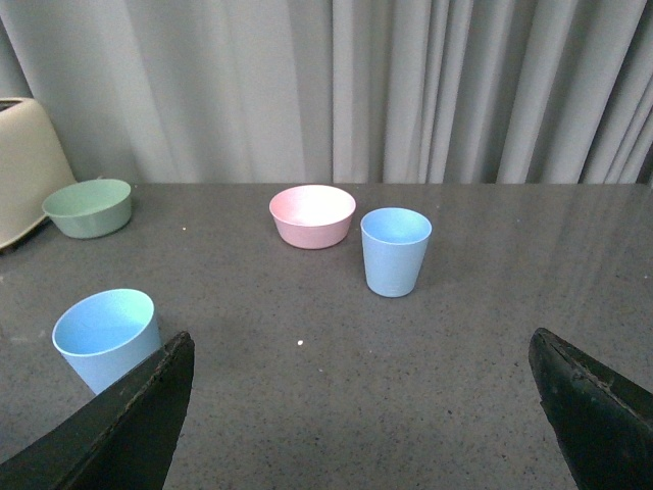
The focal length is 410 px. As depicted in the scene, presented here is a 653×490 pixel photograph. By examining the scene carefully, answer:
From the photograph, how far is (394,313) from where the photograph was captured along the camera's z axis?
0.44 m

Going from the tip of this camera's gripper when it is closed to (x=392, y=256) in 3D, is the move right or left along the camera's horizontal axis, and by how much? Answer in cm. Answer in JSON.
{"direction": "right", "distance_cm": 6.0}

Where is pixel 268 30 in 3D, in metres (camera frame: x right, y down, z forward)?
(-0.085, -0.323, 0.593)

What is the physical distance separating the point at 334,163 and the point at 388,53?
0.20 metres

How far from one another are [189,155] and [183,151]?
1.2 cm

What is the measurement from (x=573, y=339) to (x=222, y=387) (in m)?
0.35

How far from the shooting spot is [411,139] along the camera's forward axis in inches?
26.44

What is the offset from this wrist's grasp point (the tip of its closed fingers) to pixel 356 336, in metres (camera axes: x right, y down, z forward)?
(0.023, 0.066, 0.317)

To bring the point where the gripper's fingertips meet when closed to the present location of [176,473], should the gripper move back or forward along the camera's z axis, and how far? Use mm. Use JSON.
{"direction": "forward", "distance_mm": 203}

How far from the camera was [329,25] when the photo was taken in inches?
23.44

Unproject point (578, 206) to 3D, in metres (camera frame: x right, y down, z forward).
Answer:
(0.404, -0.069, 0.648)

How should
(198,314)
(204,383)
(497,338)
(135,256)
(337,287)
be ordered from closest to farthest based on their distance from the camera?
1. (204,383)
2. (497,338)
3. (198,314)
4. (337,287)
5. (135,256)

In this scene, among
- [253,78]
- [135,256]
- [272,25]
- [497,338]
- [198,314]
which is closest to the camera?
[497,338]

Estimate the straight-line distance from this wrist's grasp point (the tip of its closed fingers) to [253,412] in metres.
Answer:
0.28

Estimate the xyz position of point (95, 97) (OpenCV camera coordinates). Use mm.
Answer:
(-385, -253, 670)

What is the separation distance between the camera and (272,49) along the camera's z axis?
0.61m

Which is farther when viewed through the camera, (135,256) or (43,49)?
(43,49)

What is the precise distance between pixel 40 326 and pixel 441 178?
2.048 ft

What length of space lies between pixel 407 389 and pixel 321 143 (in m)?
0.47

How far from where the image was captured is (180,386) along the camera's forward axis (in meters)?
0.09

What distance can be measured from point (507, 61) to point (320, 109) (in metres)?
0.30

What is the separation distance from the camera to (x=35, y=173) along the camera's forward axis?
0.60 meters

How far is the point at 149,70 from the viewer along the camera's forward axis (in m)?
0.62

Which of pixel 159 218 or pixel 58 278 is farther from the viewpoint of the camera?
pixel 159 218

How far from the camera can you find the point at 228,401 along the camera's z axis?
354mm

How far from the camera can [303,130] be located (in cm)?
68.0

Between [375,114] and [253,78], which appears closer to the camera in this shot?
[253,78]
